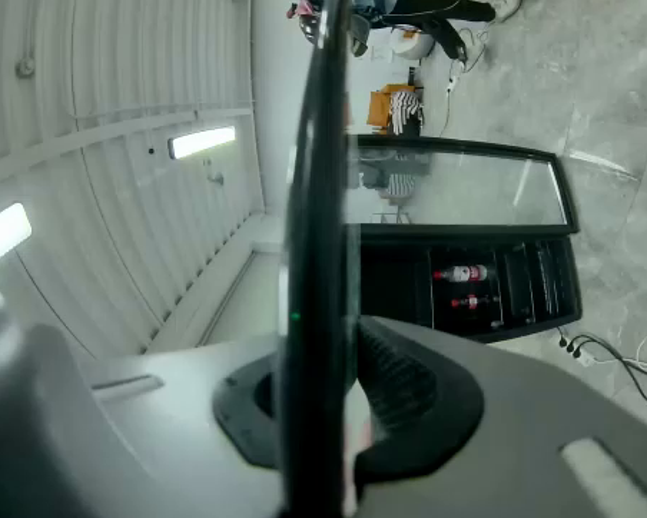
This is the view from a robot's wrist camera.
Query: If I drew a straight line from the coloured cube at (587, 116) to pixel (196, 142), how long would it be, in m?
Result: This image doesn't seem to have a coloured cube in it.
